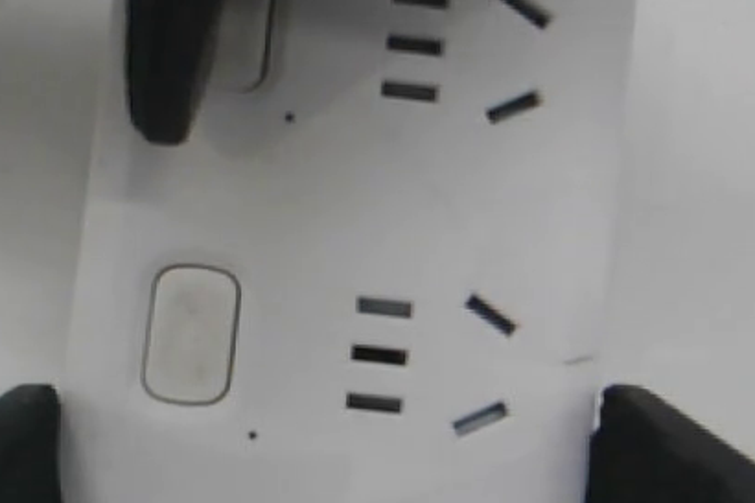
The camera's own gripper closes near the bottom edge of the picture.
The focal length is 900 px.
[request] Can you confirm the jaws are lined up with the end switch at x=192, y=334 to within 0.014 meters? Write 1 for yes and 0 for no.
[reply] 0
